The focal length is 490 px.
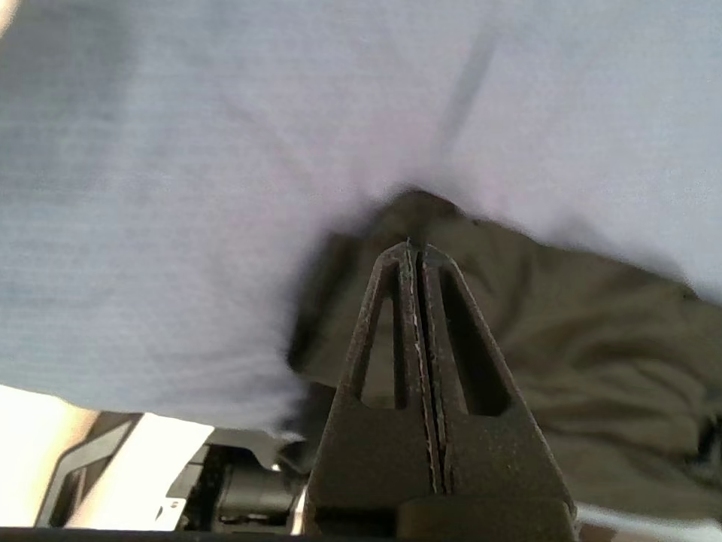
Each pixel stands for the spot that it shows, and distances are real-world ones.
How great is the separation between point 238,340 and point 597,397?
0.25m

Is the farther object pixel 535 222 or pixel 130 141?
pixel 535 222

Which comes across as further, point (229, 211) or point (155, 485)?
point (155, 485)

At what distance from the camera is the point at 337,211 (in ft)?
0.87

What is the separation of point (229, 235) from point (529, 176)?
0.562 feet

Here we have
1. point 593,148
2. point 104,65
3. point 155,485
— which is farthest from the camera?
point 155,485

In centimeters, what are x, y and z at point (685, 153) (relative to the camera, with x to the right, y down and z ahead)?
(21.6, -7.9, 31.9)

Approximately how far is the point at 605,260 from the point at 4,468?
0.94 metres

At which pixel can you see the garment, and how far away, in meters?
(604, 360), 0.331 meters

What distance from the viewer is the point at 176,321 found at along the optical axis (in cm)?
26.3

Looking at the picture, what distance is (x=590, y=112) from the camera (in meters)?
0.28

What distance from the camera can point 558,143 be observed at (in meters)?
0.28

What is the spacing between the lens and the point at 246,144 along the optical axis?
238 millimetres

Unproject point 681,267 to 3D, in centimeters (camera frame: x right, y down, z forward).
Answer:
(23.8, -0.2, 35.6)

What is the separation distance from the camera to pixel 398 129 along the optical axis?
258 millimetres

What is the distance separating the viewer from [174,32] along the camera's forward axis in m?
0.21

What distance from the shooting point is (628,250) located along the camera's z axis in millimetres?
332

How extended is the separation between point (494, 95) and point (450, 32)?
0.04 m
